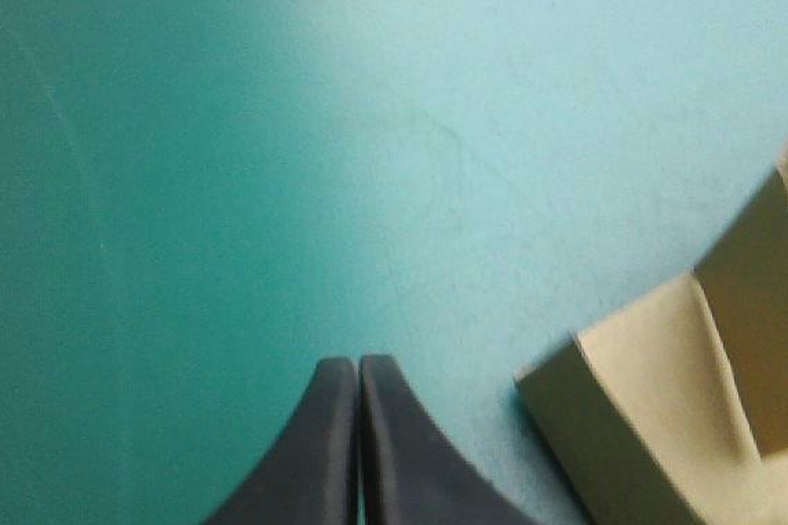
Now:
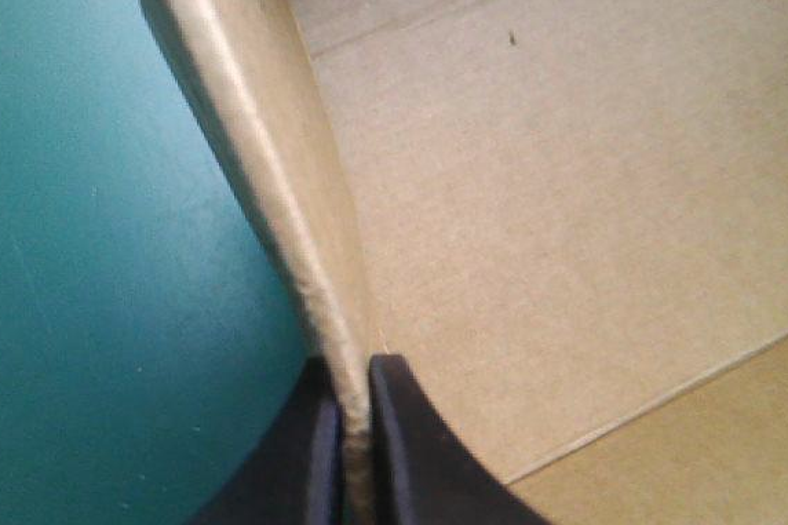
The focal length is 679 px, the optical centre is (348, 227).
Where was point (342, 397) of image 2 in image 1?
moved
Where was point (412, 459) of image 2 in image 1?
on the gripper
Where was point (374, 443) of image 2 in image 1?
on the gripper
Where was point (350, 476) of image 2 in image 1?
on the gripper
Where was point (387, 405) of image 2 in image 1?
on the gripper
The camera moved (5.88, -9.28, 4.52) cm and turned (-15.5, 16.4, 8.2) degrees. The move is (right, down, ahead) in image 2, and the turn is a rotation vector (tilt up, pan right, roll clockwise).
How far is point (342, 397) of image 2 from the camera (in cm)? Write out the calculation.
Match in image 1: it moved, so can't triangulate
Depth ≈ 10.1 cm
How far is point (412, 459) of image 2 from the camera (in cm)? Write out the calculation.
Match in image 1: it moves with the camera, so can't triangulate
Depth ≈ 8.3 cm
